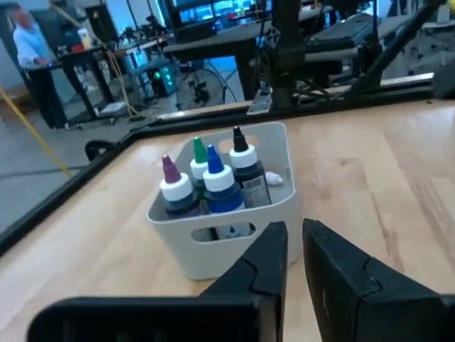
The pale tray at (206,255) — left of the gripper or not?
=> yes
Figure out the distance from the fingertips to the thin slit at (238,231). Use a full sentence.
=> Measured from the fingertips, the thin slit at (238,231) is 0.195 m away.
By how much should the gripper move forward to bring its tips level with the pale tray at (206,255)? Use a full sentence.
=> Ignoring sideways offset, the pale tray at (206,255) is ahead of the fingertips along the approach axis by 0.146 m.
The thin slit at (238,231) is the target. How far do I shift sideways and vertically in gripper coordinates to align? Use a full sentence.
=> To center the thin slit at (238,231) on the tool axis, the gripper moves 0.034 m left and 0.098 m down.
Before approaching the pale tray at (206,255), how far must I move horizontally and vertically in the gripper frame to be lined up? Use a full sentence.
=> Aligning the claw with the pale tray at (206,255) in the gripper frame takes 0.063 m left and 0.112 m down.
